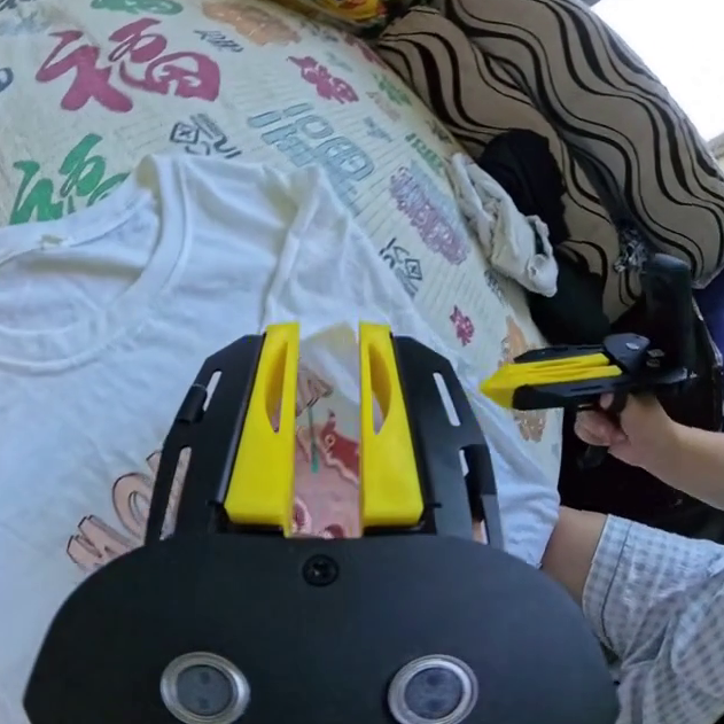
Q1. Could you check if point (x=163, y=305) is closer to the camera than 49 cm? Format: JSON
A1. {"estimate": true}

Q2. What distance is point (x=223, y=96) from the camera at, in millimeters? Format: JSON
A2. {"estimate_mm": 311}

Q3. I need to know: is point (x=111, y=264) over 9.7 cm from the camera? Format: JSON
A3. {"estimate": true}

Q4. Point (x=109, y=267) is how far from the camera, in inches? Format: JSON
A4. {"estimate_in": 8.1}

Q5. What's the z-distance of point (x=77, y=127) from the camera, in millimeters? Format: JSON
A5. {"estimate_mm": 187}

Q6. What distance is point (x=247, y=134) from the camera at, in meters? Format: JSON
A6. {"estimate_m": 0.322}

